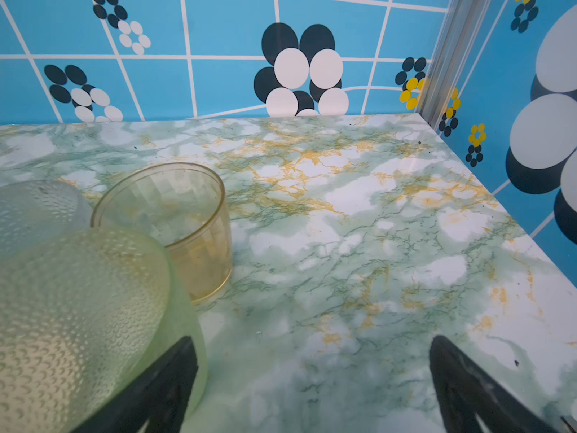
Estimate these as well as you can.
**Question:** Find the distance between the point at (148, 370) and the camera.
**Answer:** 74 millimeters

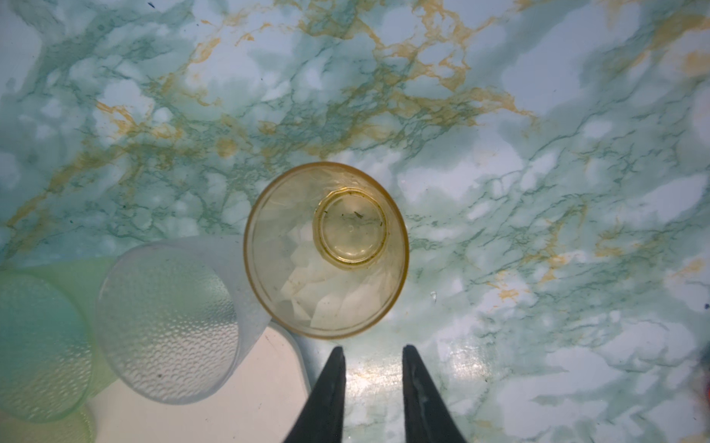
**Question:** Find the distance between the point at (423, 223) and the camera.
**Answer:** 182 millimeters

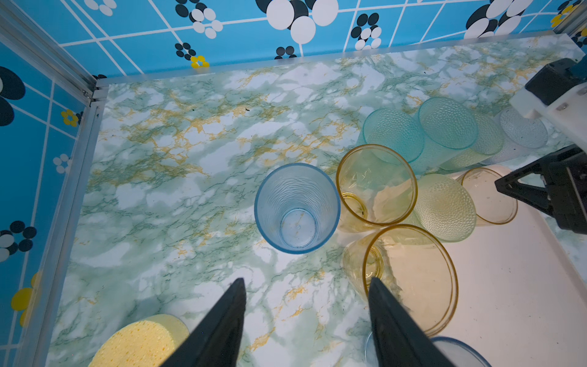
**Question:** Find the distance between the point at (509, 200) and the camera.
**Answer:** 277 millimeters

